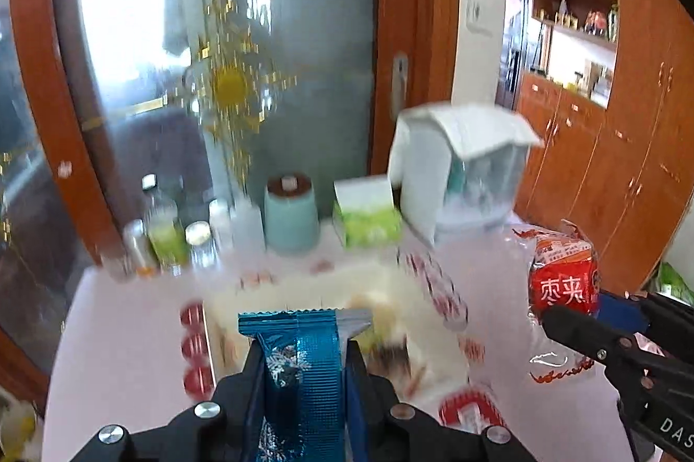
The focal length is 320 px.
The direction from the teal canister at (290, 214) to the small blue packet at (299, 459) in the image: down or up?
down
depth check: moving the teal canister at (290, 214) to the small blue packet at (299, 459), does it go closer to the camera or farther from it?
closer
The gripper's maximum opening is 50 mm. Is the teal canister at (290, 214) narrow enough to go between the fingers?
No
